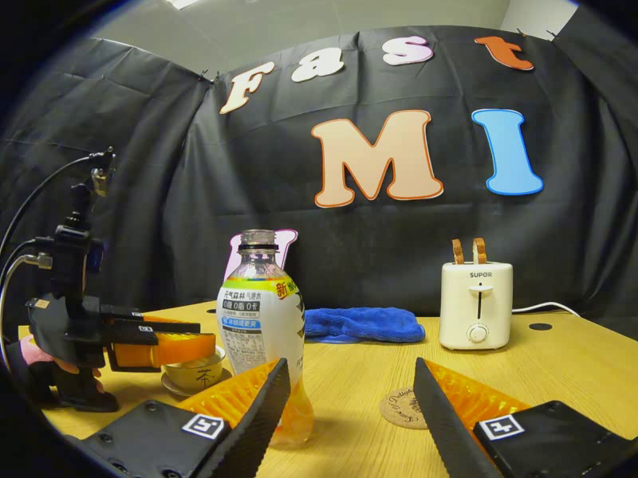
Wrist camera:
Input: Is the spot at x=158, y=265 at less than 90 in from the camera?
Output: yep
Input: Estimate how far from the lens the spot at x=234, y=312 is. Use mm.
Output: Close to 154 mm.
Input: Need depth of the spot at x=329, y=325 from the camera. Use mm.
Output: 487 mm or so.
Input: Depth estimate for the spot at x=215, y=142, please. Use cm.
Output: Close to 115.7 cm.
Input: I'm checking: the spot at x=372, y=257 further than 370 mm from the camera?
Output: yep
